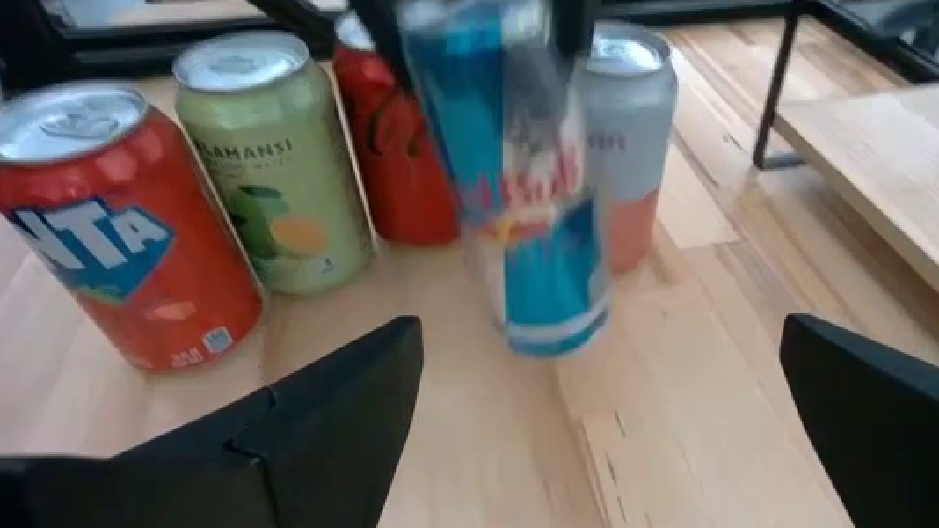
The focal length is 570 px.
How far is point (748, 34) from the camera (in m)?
0.58
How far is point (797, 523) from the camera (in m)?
0.23
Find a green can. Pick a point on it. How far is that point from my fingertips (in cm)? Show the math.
Where the fingertips would meet: at (610, 336), depth ≈ 10.9 cm
Green can: at (280, 155), depth ≈ 24.9 cm
Ahead = object depth - fingertip depth = 24.9 - 10.9 = 14.0 cm
Right of the fingertips ≈ -13.1 cm
Down from the fingertips ≈ -5.5 cm
Distance = √(ahead² + right² + down²) = √(14.0² + (-13.1)² + (-5.5)²) = 19.9 cm
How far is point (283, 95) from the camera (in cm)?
24.1
